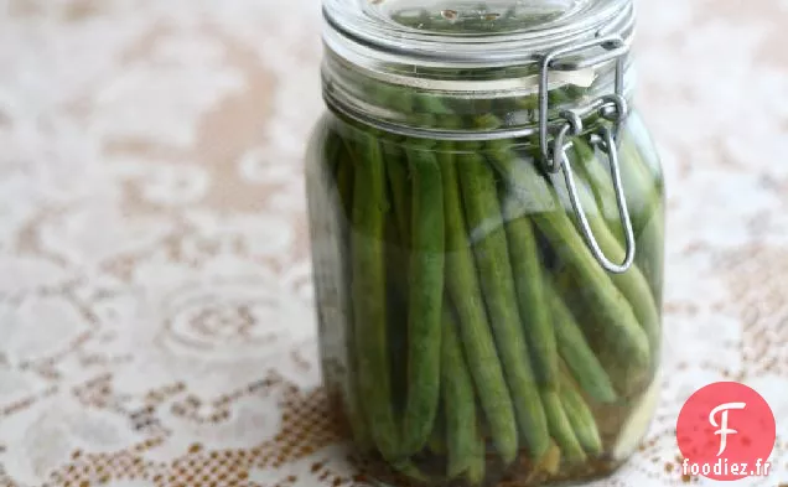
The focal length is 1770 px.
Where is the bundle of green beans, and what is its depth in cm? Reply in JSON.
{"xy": [488, 293], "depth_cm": 54.3}
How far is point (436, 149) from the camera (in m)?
0.539
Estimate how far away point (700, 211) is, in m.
0.733
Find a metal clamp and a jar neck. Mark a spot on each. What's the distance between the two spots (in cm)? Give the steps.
Metal clamp: at (601, 138), depth ~ 54.6 cm
Jar neck: at (466, 98), depth ~ 53.0 cm
Gap across the image ~ 4.4 cm
Depth gap = 54.6 - 53.0 = 1.6 cm
Distance = sqrt(gap across the image**2 + depth gap**2) = sqrt(4.4**2 + 1.6**2) = 4.7 cm
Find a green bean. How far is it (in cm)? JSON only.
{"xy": [371, 298], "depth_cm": 55.9}
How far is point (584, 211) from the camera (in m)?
0.543
